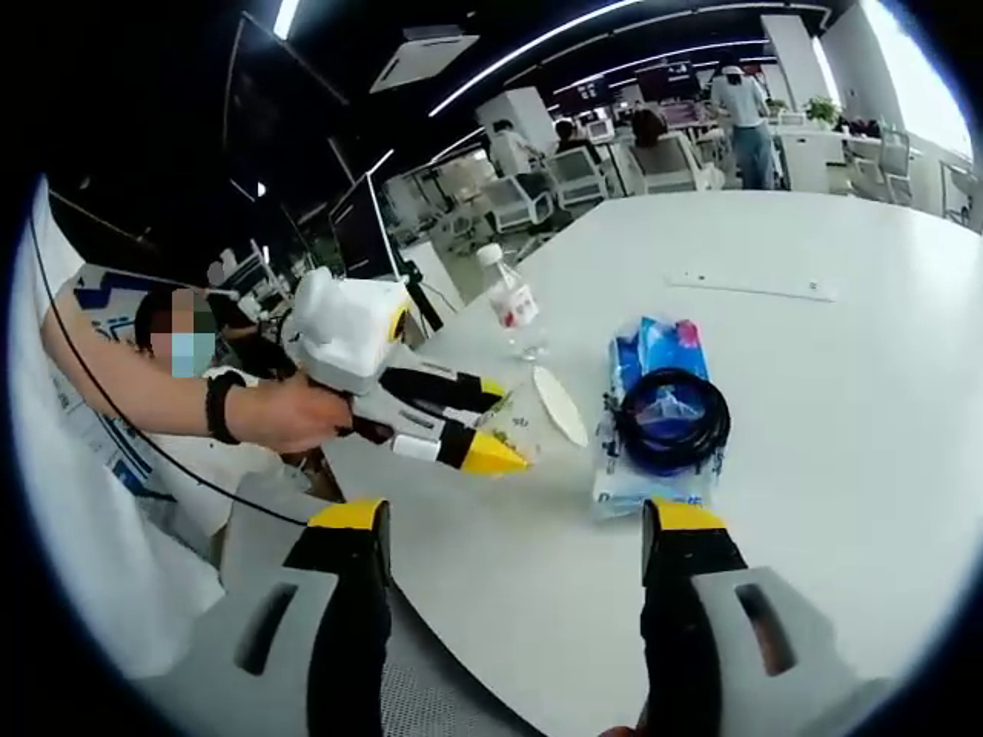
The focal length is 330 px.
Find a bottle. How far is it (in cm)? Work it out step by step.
Location: (510, 295)
Edges: (495, 310), (530, 293)
Span in the image = sqrt((530 - 495)**2 + (310 - 293)**2) = 39 px
Real span ~ 5.1 cm
Depth = focal length * real span / span in the image = 330 * 5.1 / 39 = 43.2 cm
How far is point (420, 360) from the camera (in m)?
0.270
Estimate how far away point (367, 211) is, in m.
0.572
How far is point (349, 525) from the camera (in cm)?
8.2
